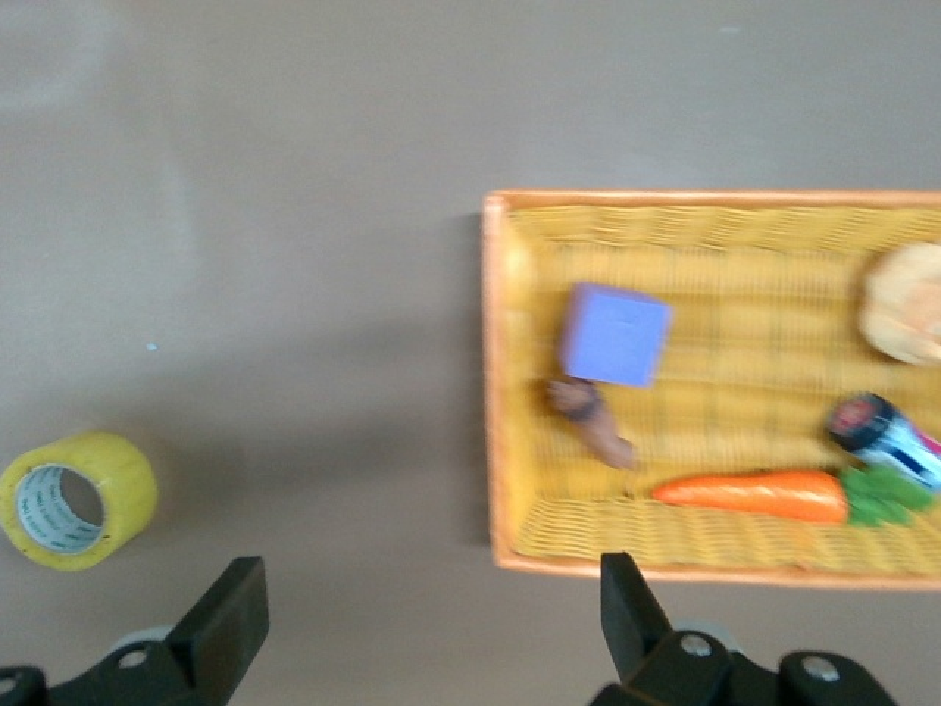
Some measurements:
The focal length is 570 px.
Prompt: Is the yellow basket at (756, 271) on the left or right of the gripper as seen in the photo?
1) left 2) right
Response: 2)

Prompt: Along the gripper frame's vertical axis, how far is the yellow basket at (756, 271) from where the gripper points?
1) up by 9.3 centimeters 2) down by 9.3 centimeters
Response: 1)

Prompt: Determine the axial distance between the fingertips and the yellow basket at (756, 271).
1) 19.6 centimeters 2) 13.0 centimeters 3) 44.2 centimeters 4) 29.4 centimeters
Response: 4)

